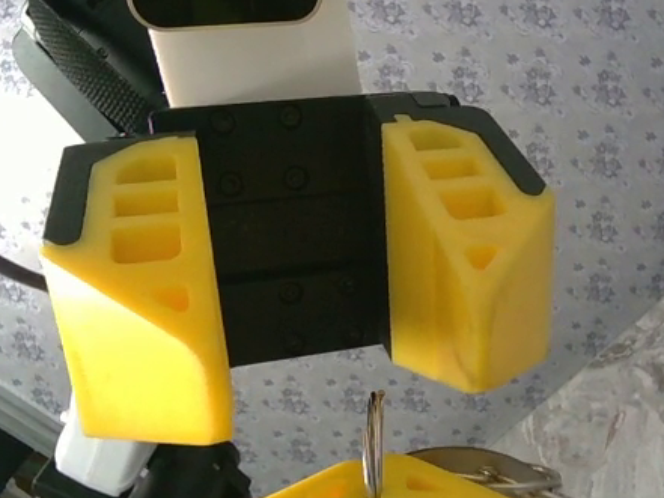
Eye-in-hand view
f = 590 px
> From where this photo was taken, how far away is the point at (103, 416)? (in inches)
Approx. 3.7 inches.
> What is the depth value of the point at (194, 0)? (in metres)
Approx. 0.133 metres.
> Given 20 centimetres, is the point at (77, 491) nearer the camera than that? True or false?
False.
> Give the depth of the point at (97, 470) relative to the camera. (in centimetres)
Approx. 39.4 centimetres.
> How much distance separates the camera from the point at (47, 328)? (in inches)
Approx. 31.4 inches.
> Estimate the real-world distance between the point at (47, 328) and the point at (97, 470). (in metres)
Approx. 0.464 metres.
